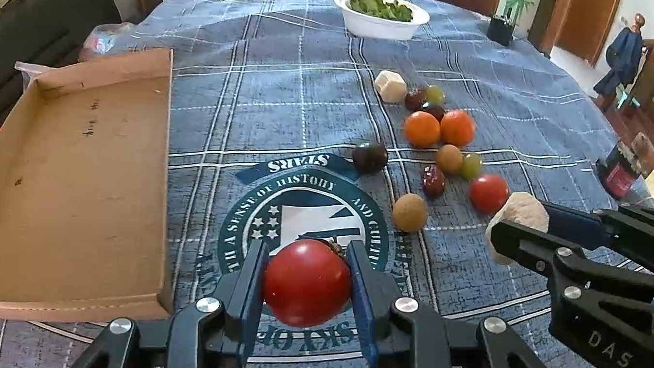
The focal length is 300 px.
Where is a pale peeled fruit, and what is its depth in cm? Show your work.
Position in the image: (389, 84)
Endpoints: (381, 71), (400, 102)
Apparent span = √((400 − 381)² + (102 − 71)²) = 36 px
True span ≈ 3.9 cm
Depth = focal length × true span ÷ apparent span = 300 × 3.9 ÷ 36 = 32.5 cm
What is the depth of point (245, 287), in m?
0.088
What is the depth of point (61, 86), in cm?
27.7
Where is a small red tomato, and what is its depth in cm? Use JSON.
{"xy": [490, 191], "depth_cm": 20.6}
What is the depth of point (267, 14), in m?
0.418
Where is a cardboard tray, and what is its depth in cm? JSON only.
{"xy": [60, 233], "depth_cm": 17.0}
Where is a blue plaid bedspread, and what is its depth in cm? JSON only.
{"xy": [274, 95], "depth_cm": 30.8}
